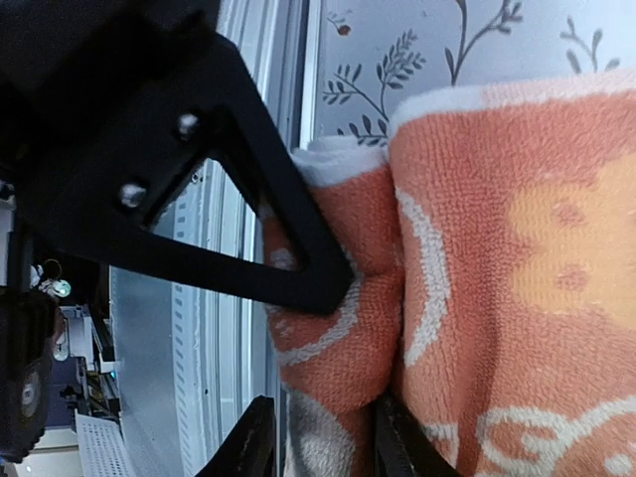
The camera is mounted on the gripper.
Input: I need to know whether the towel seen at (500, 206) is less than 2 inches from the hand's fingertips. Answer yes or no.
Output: no
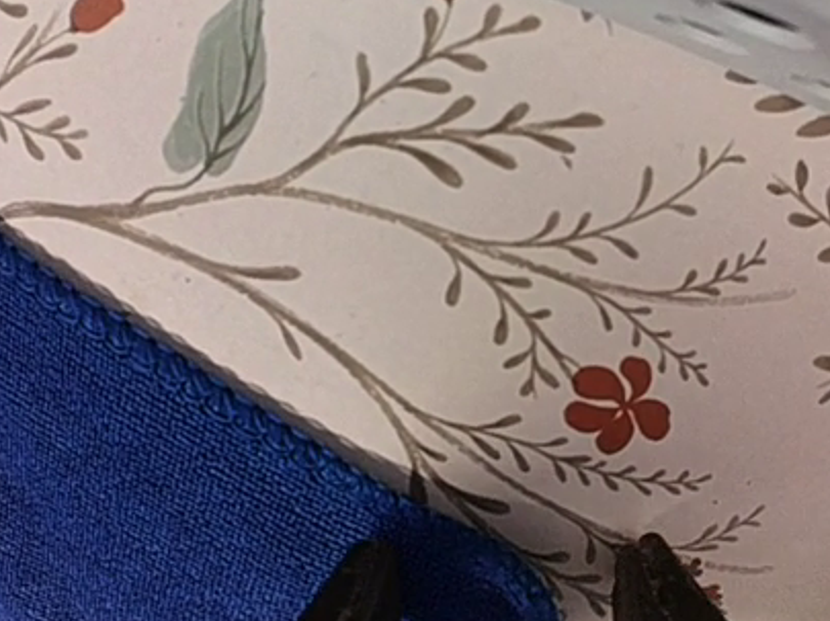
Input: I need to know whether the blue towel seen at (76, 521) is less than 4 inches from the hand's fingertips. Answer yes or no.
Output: yes
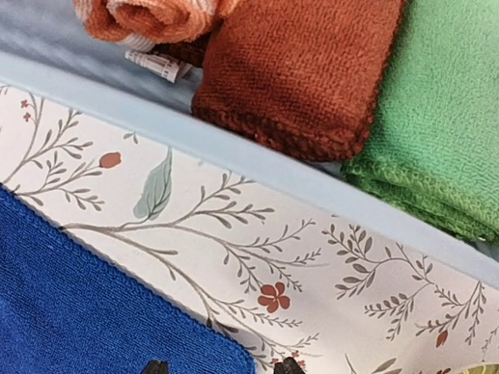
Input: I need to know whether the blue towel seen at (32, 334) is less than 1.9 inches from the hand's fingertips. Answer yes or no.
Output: no
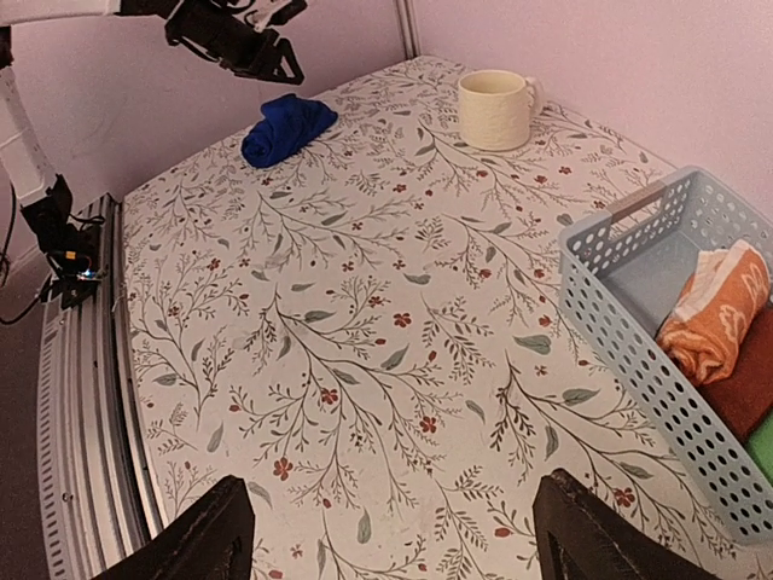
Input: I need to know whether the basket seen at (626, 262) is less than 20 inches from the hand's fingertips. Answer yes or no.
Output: yes
